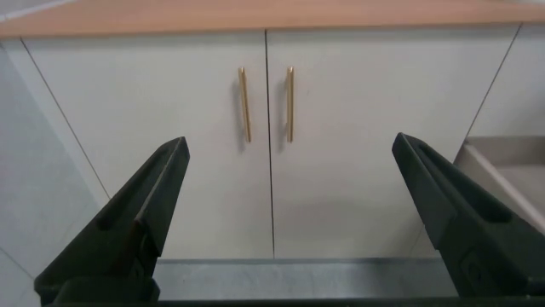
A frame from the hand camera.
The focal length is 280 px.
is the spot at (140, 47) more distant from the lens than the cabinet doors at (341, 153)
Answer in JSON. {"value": false}
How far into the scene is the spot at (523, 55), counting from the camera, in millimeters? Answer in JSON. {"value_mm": 473}
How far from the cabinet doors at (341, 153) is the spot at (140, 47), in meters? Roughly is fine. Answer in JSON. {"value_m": 0.44}
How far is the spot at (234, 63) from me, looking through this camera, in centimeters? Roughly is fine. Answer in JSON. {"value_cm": 47}
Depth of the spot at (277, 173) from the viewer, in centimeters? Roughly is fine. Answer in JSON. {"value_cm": 63}
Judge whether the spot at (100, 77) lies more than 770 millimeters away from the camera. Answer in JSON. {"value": false}
